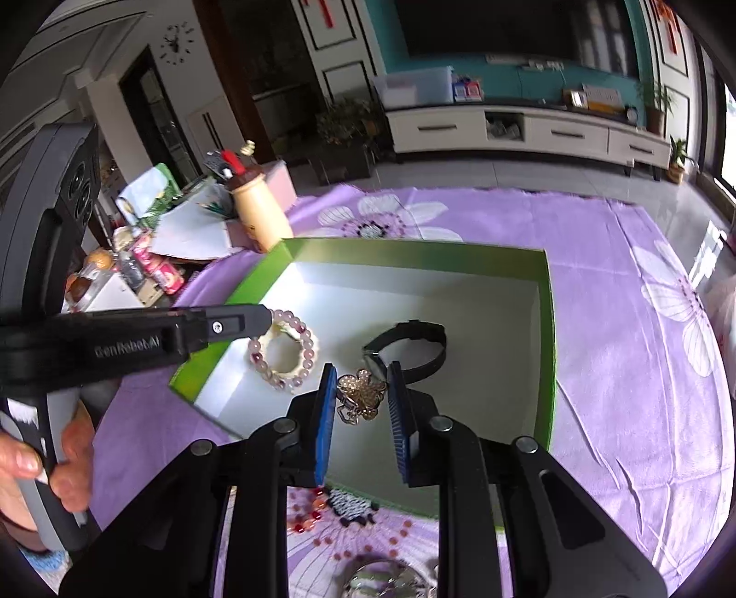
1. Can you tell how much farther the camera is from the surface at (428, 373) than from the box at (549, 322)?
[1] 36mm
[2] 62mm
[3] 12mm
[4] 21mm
2
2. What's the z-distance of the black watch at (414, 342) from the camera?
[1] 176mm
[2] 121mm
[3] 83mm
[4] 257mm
4
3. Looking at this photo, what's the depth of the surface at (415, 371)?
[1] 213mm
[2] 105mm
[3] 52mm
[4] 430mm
1
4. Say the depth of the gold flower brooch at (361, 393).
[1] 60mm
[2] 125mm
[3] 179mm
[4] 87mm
2
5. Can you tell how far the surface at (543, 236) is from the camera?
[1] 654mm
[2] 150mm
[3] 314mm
3
